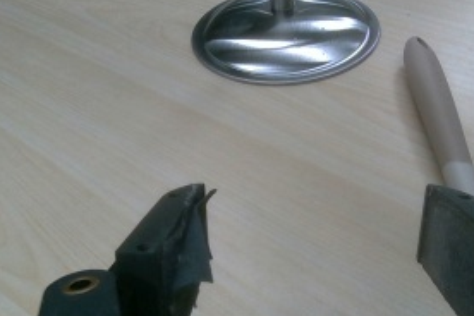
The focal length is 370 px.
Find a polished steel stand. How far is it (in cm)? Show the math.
Location: (285, 35)
Endpoints: (194, 30), (378, 30)
Apparent span = 378 − 194 = 184 px
True span ≈ 14.4 cm
Depth = focal length × true span ÷ apparent span = 370 × 14.4 ÷ 184 = 29.0 cm
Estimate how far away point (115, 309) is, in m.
0.06
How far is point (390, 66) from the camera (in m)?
0.26
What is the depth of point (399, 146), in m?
0.21
